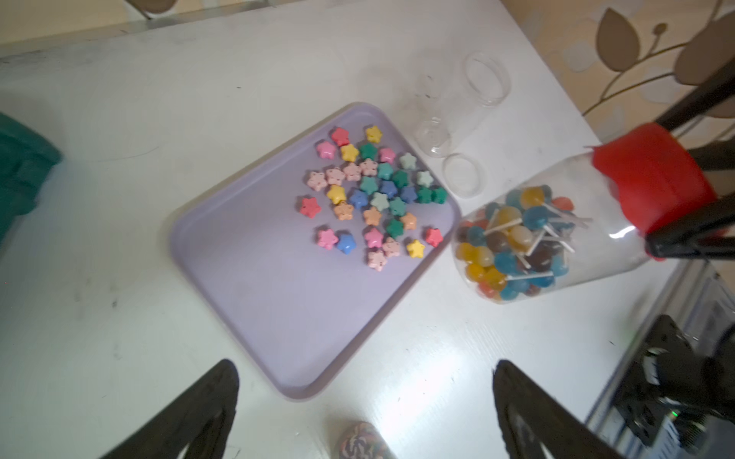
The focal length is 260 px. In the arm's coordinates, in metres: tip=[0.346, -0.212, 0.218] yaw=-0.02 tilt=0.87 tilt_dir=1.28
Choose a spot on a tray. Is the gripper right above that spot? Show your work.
Tray: at (247, 285)
Where the gripper would land: (310, 345)
Error right in the picture ≈ -0.070 m
Error up in the picture ≈ 0.056 m
Picture right, in the arm's axes = (cos(yaw), sin(yaw)) = (cos(-0.02), sin(-0.02)) = (1.000, -0.020)
Picture up, in the arm's axes = (-sin(yaw), cos(yaw)) = (0.020, 1.000)
Move = error right × picture right + error up × picture up = -0.070 × (1.000, -0.020) + 0.056 × (0.020, 1.000) = (-0.069, 0.057) m
Target = tip + move = (0.346, -0.212) + (-0.069, 0.057) = (0.277, -0.155) m
Length of the move = √((-0.069)² + 0.057²) = 0.089 m
Lined up (within 0.02 m)? 0.089 ≥ 0.02, so no
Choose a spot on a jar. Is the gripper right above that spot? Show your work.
Jar: at (589, 246)
Where the gripper would land: (310, 345)
Error right in the picture ≈ 0.152 m
Error up in the picture ≈ 0.060 m
Picture right, in the arm's axes = (cos(yaw), sin(yaw)) = (cos(-0.02), sin(-0.02)) = (1.000, -0.020)
Picture up, in the arm's axes = (-sin(yaw), cos(yaw)) = (0.020, 1.000)
Move = error right × picture right + error up × picture up = 0.152 × (1.000, -0.020) + 0.060 × (0.020, 1.000) = (0.153, 0.057) m
Target = tip + move = (0.346, -0.212) + (0.153, 0.057) = (0.499, -0.155) m
Length of the move = √(0.153² + 0.057²) = 0.163 m
Lined up (within 0.02 m)? 0.163 ≥ 0.02, so no
